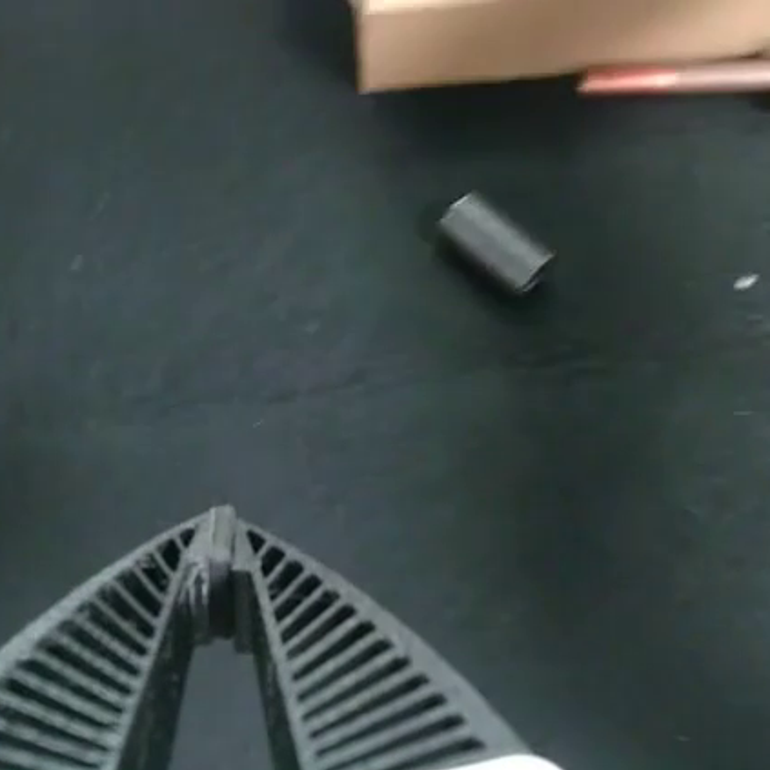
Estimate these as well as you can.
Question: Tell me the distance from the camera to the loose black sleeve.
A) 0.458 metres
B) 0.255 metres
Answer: B) 0.255 metres

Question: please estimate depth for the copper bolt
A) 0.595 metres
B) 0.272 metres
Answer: B) 0.272 metres

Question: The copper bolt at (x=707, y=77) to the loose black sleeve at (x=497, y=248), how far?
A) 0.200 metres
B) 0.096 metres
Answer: B) 0.096 metres

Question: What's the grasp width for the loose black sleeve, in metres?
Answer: 0.018 metres

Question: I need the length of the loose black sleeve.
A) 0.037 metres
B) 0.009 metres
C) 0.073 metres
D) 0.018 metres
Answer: A) 0.037 metres

